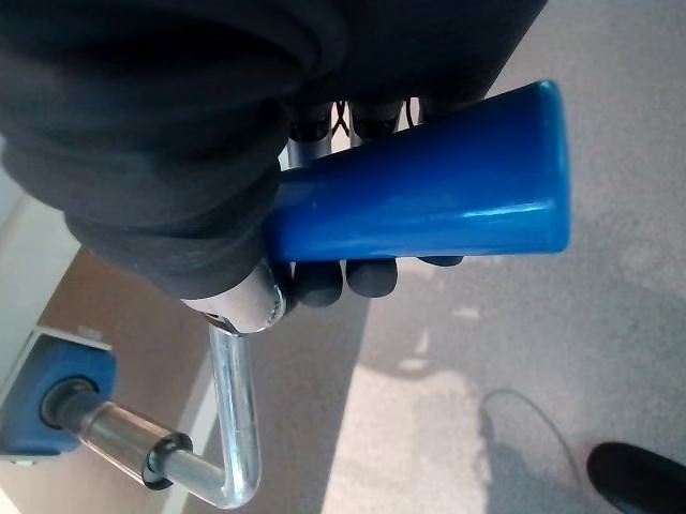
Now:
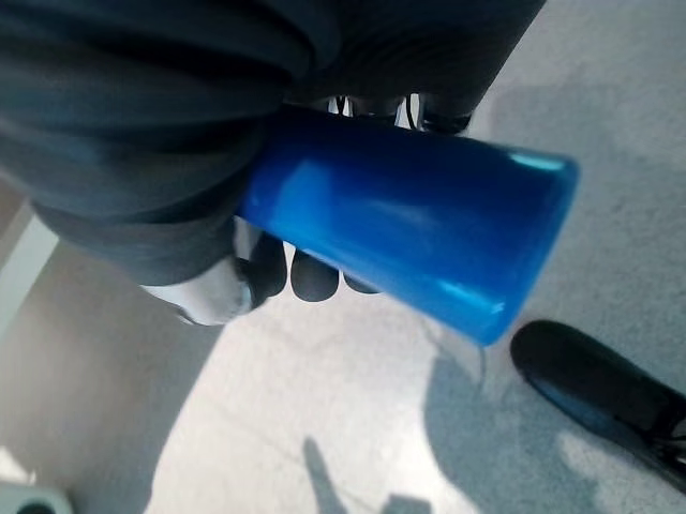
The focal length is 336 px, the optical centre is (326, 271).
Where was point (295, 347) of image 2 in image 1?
[393, 502]
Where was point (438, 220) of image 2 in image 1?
moved
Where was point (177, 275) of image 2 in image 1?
on the gripper
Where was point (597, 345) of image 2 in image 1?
[659, 459]
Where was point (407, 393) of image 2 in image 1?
out of view
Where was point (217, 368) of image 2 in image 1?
out of view
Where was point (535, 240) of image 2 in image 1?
on the gripper
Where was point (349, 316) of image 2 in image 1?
[434, 463]
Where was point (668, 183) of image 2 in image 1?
[668, 300]
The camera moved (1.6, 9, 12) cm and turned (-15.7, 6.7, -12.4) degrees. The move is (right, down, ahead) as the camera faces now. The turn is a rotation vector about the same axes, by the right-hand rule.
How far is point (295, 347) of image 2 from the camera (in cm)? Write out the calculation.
Match in image 1: (393, 502)
Lens distortion: small
Without the rotation = (393, 502) rotated by (15.7, -6.7, 12.4) degrees = (312, 388)
Parallax in y = 388 - 347 = 41 px
Pixels from centre = 388 - 271 = 117 px
Depth = (focal length · move down - pixels from centre · move ahead) / parallax = (336 · 9 - 117 · 12) / 41 = (3024 - 1404) / 41 = 1620 / 41 = 39.5 cm
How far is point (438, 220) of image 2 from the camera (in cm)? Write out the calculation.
Match in image 1: it moved, so can't triangulate
Estimated depth ≈ 6.5 cm
